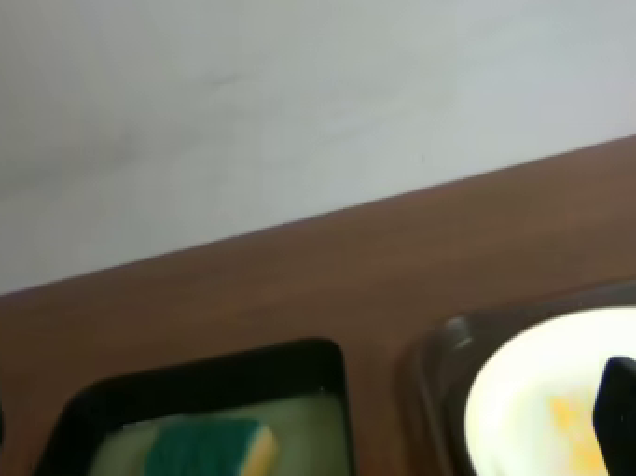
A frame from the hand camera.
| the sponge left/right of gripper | Left |
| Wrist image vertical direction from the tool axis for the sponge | Down |
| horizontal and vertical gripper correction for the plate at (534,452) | 12.5 cm right / 20.3 cm down |
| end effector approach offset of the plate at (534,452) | 15.7 cm |
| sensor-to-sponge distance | 33.5 cm |
